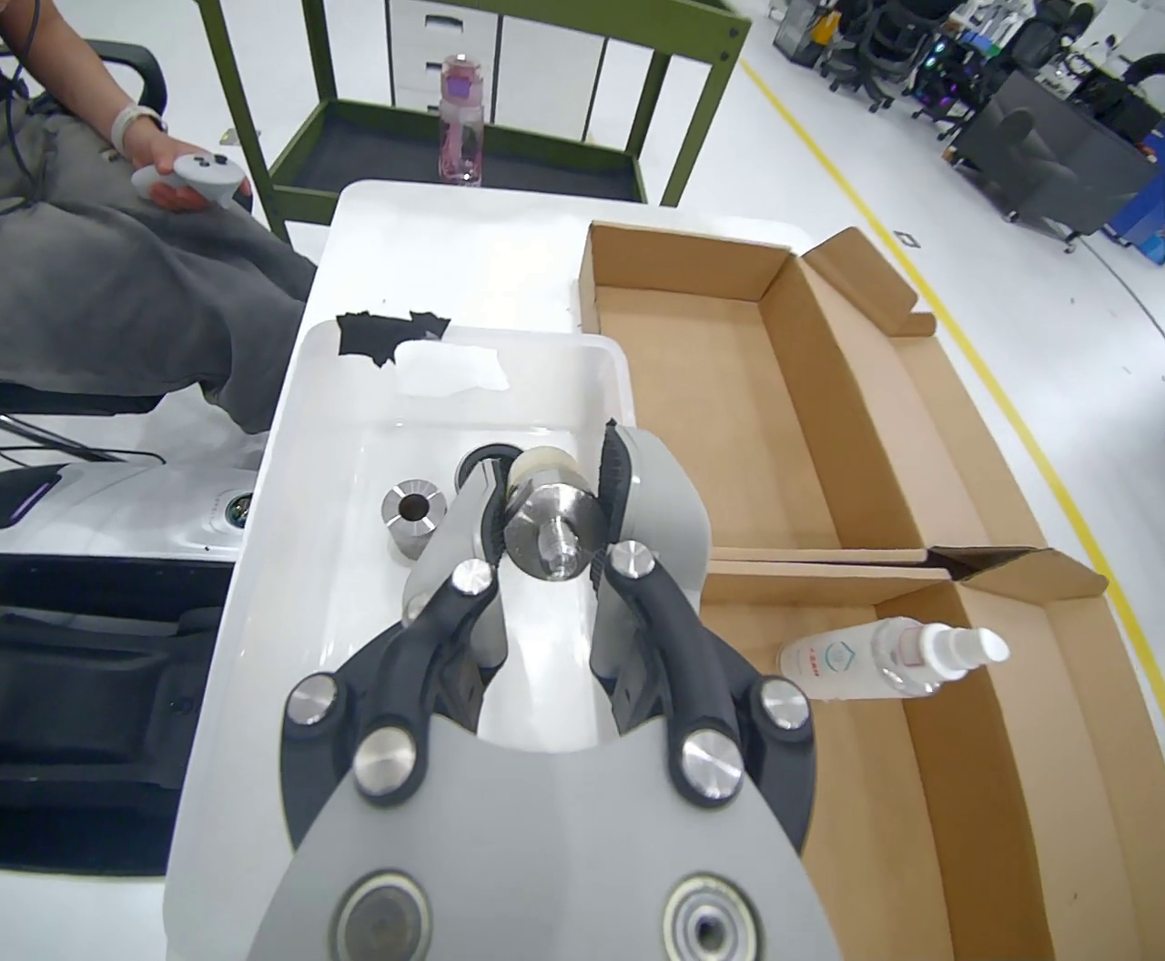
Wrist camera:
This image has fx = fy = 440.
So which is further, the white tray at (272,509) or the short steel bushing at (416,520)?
the short steel bushing
